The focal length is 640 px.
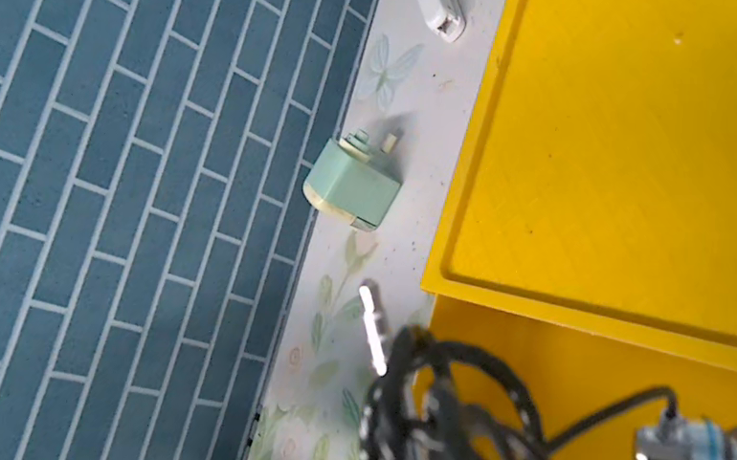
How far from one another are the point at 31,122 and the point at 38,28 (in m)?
0.09

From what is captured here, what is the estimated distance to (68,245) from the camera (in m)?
0.72

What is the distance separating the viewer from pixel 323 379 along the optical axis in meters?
0.70

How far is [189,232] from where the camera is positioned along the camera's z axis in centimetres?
79.6

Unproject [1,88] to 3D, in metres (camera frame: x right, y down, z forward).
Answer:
(-0.356, -0.129, 0.682)

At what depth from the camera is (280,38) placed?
2.796 ft

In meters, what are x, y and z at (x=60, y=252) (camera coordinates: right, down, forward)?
(-0.318, 0.024, 0.718)

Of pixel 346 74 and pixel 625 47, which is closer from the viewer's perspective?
pixel 625 47

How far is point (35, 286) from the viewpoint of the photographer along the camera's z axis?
0.70 meters

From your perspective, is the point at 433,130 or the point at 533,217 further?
the point at 433,130

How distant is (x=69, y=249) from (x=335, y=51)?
0.41 m

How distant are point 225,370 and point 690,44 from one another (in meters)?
0.71

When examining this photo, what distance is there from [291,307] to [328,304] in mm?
78

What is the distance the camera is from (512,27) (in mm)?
281

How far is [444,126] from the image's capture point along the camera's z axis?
66.7cm

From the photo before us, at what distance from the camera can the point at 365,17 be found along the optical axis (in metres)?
0.93

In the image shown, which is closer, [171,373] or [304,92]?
[171,373]
